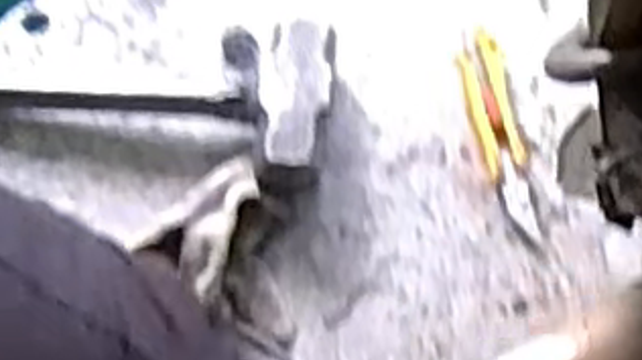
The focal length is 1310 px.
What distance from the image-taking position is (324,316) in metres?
0.893

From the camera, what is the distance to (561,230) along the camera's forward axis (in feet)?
3.061

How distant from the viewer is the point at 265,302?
2.947 feet

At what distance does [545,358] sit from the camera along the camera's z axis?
53.6cm

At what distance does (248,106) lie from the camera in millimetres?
952

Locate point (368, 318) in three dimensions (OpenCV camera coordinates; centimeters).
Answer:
(3.2, 9.4, 88.6)

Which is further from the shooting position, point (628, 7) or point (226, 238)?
point (226, 238)

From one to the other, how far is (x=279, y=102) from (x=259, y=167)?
49 mm

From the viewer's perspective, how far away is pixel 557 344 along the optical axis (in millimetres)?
541

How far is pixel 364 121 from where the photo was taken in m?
0.984

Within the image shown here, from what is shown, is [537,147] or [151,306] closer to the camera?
[151,306]

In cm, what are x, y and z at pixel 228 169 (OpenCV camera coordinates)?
(-6.5, -0.7, 93.0)

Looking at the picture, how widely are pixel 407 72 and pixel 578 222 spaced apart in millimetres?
187

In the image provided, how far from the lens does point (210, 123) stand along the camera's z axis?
95.8 centimetres

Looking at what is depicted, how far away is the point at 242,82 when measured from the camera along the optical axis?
0.995 meters

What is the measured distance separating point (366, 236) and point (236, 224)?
95 mm

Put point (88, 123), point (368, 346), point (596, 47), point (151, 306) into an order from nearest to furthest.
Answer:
point (151, 306), point (596, 47), point (368, 346), point (88, 123)

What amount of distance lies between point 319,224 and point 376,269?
6.0 centimetres

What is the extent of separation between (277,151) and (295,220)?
2.41 inches

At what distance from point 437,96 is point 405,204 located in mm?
114

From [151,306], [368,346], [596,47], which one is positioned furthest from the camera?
[368,346]

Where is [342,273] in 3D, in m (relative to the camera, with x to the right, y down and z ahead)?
(0.015, 0.066, 0.920)

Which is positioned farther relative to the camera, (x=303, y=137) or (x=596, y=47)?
(x=303, y=137)
